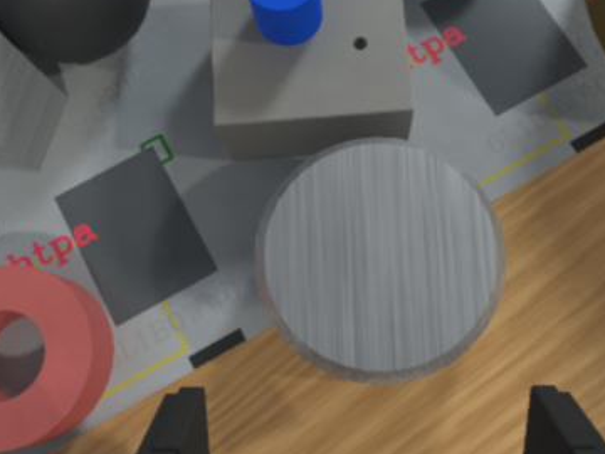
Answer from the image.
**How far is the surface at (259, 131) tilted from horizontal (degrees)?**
90

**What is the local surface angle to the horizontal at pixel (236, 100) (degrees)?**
0

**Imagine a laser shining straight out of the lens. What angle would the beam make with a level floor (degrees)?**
74

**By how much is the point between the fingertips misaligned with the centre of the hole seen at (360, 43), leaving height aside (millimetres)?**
130

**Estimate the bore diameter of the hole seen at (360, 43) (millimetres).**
5

